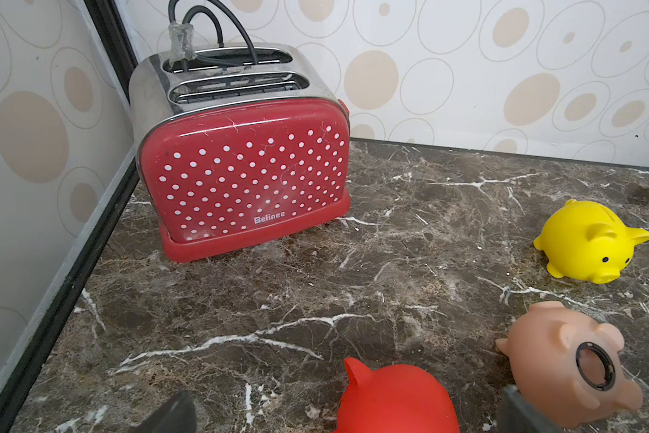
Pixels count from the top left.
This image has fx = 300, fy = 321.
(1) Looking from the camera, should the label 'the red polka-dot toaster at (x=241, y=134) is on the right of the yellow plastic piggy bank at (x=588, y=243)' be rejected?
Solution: yes
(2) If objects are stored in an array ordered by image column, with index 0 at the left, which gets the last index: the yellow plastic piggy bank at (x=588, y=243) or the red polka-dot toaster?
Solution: the yellow plastic piggy bank
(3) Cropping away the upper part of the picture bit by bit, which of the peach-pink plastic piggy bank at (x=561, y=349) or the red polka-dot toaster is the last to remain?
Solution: the peach-pink plastic piggy bank
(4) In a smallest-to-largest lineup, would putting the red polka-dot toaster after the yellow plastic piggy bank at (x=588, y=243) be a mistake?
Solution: no
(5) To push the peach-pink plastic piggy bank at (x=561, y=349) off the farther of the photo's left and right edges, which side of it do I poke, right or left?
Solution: right
